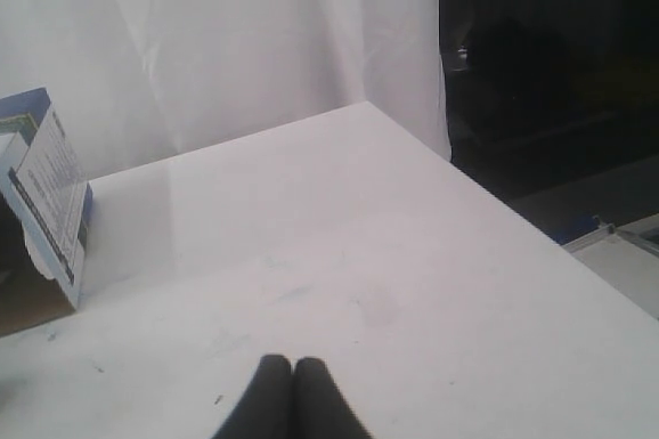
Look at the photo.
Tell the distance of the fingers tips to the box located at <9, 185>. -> Close to 14.8 in.
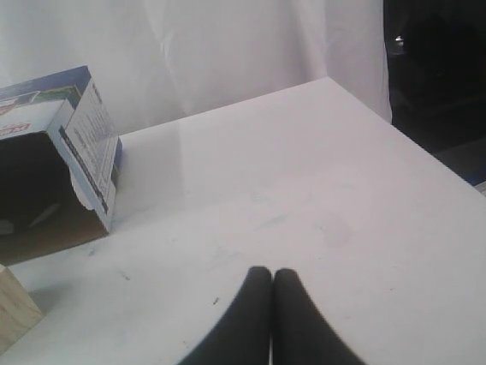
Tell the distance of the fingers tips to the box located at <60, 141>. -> Close to 14.7 in.
